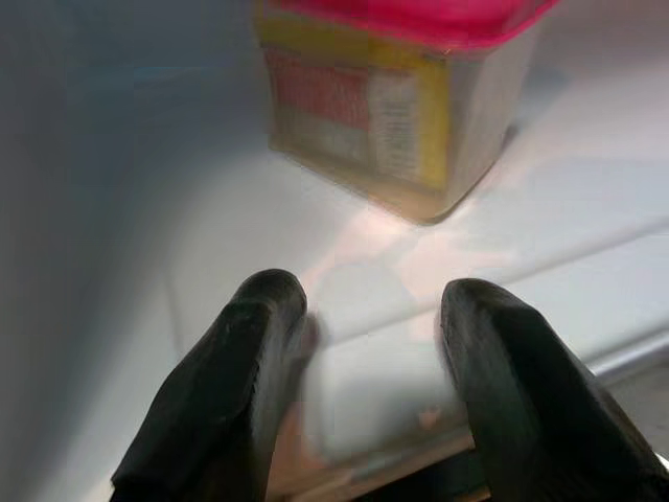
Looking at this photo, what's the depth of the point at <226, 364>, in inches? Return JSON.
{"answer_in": 2.6}
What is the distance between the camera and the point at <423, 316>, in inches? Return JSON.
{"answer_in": 4.6}
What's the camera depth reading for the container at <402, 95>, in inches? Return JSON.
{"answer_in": 4.6}
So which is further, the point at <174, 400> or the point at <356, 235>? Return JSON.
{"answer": "point at <356, 235>"}
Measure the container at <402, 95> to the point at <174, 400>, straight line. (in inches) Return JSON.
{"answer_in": 3.7}
